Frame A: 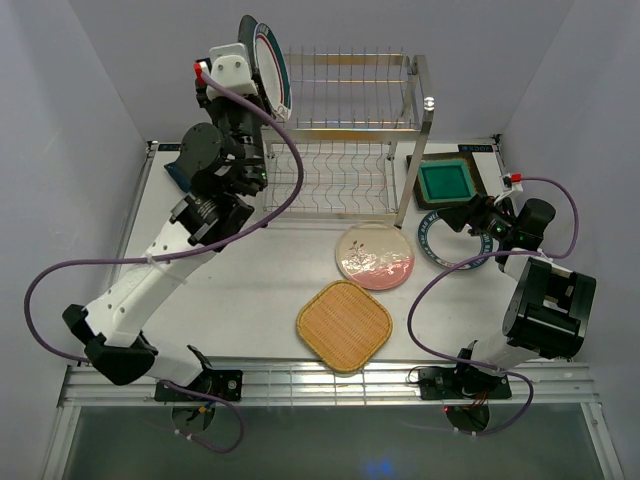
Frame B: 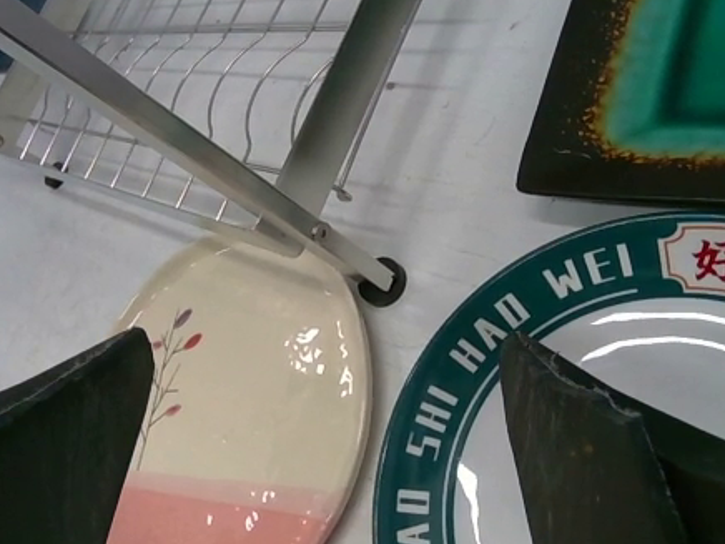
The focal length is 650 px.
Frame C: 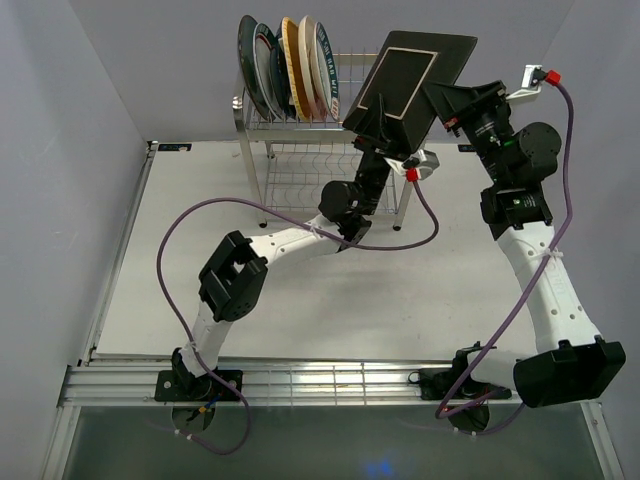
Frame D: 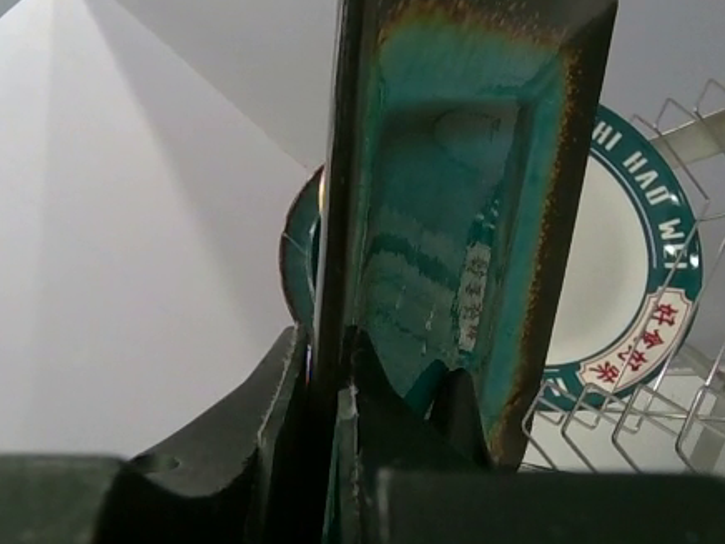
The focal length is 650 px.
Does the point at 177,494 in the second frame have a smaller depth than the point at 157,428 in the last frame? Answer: yes
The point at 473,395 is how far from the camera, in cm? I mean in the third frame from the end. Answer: 25.7 cm
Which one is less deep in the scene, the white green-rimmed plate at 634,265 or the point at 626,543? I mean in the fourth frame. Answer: the point at 626,543
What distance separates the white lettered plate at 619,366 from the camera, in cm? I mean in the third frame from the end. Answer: 23.6 cm
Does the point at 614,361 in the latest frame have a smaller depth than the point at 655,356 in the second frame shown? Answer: no
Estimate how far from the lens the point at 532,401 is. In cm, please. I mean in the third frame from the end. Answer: 12.6 cm
